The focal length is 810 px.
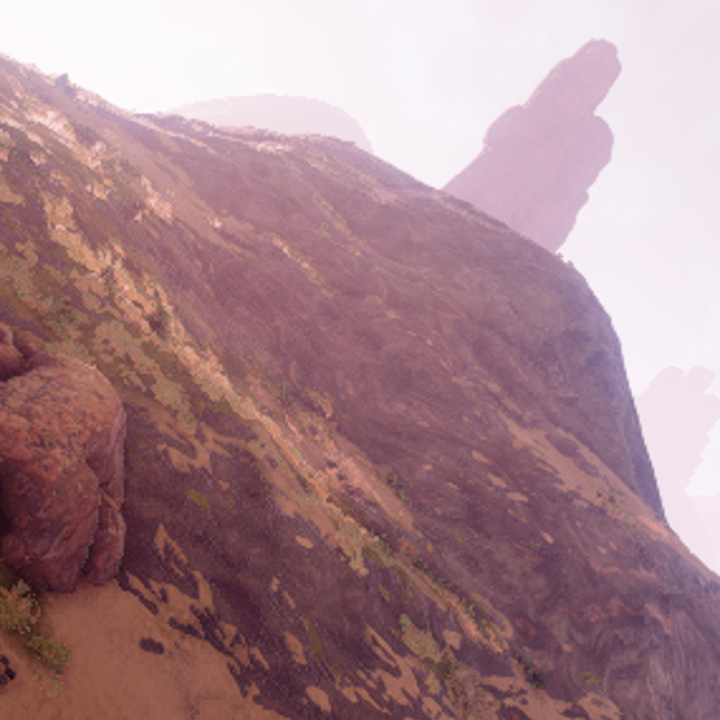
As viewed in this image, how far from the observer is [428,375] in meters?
34.8

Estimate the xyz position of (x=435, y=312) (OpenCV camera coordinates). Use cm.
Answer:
(326, -225, 4009)

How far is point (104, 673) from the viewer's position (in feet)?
38.1

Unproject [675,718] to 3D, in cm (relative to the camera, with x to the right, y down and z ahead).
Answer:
(974, 1153, 2846)

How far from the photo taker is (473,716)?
19.8 meters

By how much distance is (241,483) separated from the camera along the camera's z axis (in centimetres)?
1810

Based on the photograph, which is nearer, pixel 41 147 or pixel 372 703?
pixel 372 703

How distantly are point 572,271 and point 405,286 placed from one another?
2135 centimetres

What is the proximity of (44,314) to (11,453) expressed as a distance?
589 cm

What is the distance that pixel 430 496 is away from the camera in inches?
1107

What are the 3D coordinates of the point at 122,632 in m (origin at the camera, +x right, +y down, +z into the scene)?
(-3.88, 4.48, 12.65)

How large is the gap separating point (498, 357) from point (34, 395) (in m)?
30.9

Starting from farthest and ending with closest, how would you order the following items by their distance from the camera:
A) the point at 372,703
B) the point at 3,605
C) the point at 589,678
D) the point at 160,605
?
the point at 589,678, the point at 372,703, the point at 160,605, the point at 3,605

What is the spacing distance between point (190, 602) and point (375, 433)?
1564 centimetres

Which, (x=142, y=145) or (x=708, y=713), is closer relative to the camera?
(x=708, y=713)

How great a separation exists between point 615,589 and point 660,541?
5715mm

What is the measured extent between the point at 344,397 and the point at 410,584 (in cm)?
1002

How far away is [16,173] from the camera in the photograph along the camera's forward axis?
2063 centimetres

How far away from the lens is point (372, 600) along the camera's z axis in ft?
64.5

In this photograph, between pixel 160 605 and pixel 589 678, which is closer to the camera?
pixel 160 605

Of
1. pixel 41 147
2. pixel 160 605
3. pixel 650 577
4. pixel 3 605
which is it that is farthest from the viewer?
pixel 650 577

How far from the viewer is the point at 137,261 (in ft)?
78.5

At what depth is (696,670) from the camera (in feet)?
104
